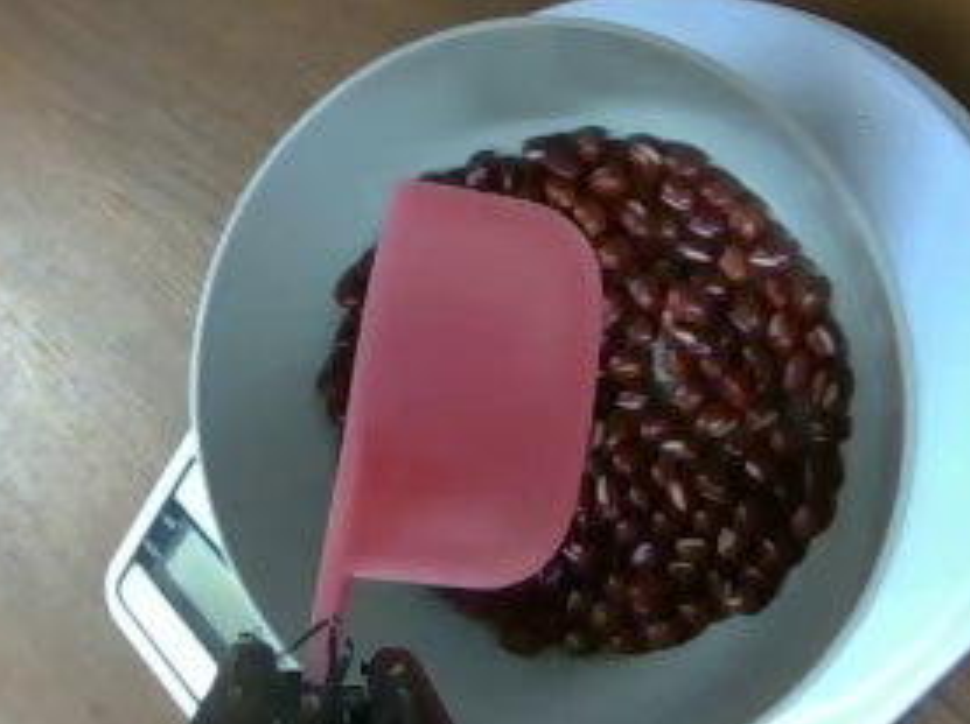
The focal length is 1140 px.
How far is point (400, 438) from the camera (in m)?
0.121
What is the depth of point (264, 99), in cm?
31.3
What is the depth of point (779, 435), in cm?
19.3
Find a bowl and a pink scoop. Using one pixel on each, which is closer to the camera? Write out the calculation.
Bowl: at (576, 722), depth ~ 18.7 cm
Pink scoop: at (481, 309), depth ~ 12.3 cm
Comparison: 12.3 < 18.7
Closer: pink scoop
